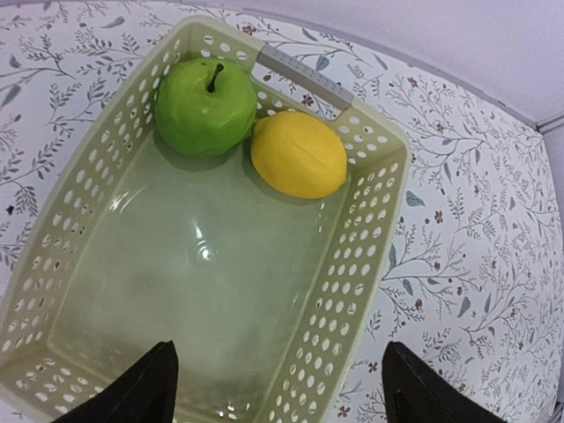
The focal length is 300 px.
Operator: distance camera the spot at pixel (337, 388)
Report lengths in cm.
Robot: 16.7
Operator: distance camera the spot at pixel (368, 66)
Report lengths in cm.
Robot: 35.0
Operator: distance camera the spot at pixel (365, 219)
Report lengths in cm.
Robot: 23.7
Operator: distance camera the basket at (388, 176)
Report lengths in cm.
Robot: 23.6
